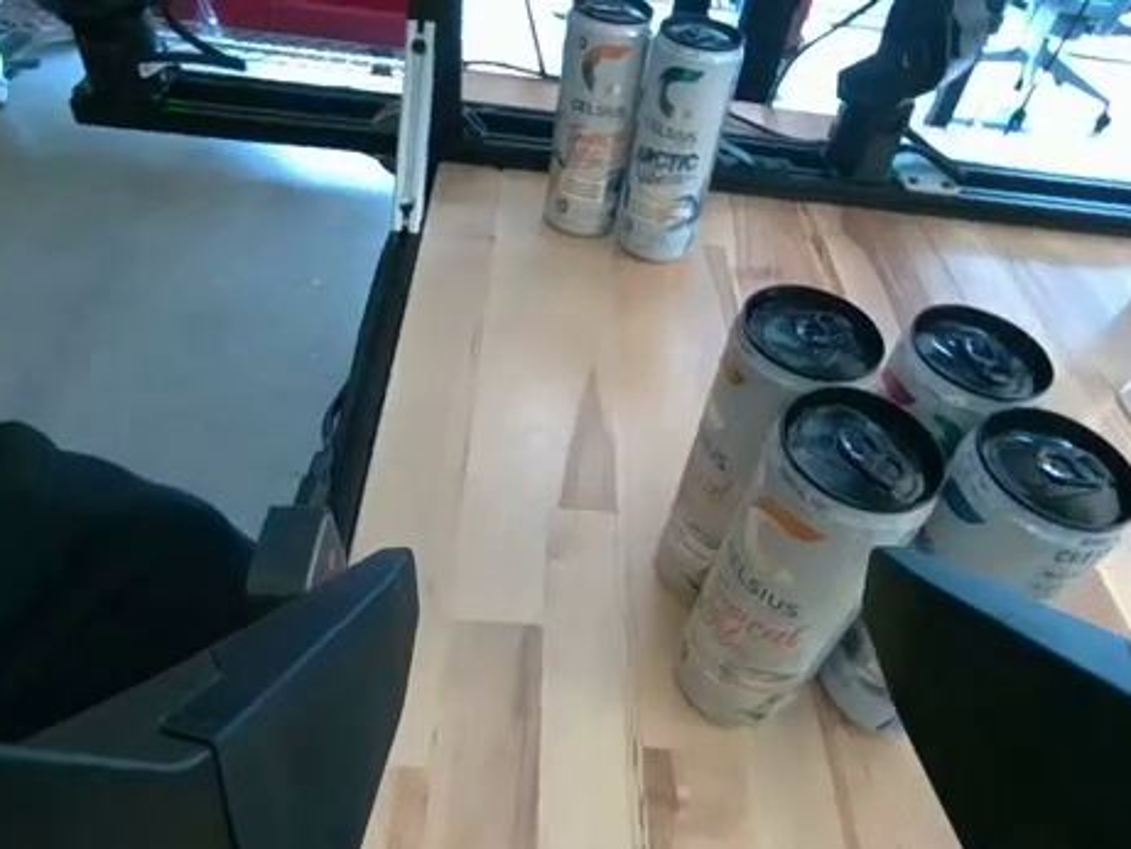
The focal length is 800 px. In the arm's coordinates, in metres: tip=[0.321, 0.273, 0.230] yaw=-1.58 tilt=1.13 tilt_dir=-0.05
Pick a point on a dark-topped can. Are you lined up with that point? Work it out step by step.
Dark-topped can: pixel (967, 366)
Spot straight below the gripper: below the picture
Gap right in the picture: about 0.142 m
Gap up in the picture: about 0.162 m
Picture right, in the arm's axes = (cos(yaw), sin(yaw)) = (cos(-1.58), sin(-1.58)) = (-0.009, -1.000)
Picture up, in the arm's axes = (-sin(yaw), cos(yaw)) = (1.000, -0.009)
Move = gap right * picture right + gap up * picture up = 0.142 * (-0.009, -1.000) + 0.162 * (1.000, -0.009) = (0.161, -0.143) m
Target = tip + move = (0.321, 0.273) + (0.161, -0.143) = (0.482, 0.130) m
Length of the move = sqrt(0.161^2 + (-0.143)^2) = 0.215 m
Lined up (within 0.02 m)? 0.215 >= 0.02, so no
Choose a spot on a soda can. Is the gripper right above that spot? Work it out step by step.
Soda can: pixel (842, 491)
Spot straight below the gripper: below the picture
Gap right in the picture: about 0.077 m
Gap up in the picture: about 0.096 m
Picture right, in the arm's axes = (cos(yaw), sin(yaw)) = (cos(-1.58), sin(-1.58)) = (-0.009, -1.000)
Picture up, in the arm's axes = (-sin(yaw), cos(yaw)) = (1.000, -0.009)
Move = gap right * picture right + gap up * picture up = 0.077 * (-0.009, -1.000) + 0.096 * (1.000, -0.009) = (0.095, -0.078) m
Target = tip + move = (0.321, 0.273) + (0.095, -0.078) = (0.416, 0.195) m
Length of the move = sqrt(0.095^2 + (-0.078)^2) = 0.123 m
Lined up (within 0.02 m)? 0.123 >= 0.02, so no
